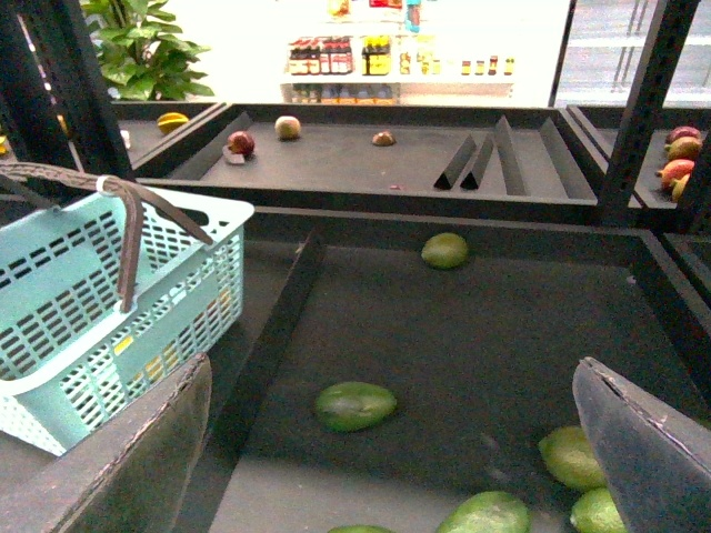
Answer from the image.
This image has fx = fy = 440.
### So how far away from us is the point at (611,167) in this picture? A rough figure will do. Say it as you would aloud.
eighty centimetres

### How far off is the point at (469,284) from whoever took this picture? A rough figure will do. Say it as you would aloud.
eighty centimetres

### What's the range from the camera to the point at (254,486)? A rough figure will do. Say it as you would aloud.
fifty centimetres

### The point at (380,476) closer than the point at (6,271)? Yes or no?
yes

### How far off is the point at (674,373) from whoever took this picture? A rough figure will do. Say it as you would aloud.
sixty-one centimetres

### Using depth, how far is the point at (674,373) from the point at (132,343)? A rough figure will do. Say it as you would aloud.
seventy centimetres

### How much is the distance from the point at (6,271) to the point at (254,486)? A rough figure will do. Say it as you would aloud.
forty-four centimetres

### I want to know how far the point at (132,343) is from the camera. A rough figure will do. Say it as you would aloud.
forty-six centimetres

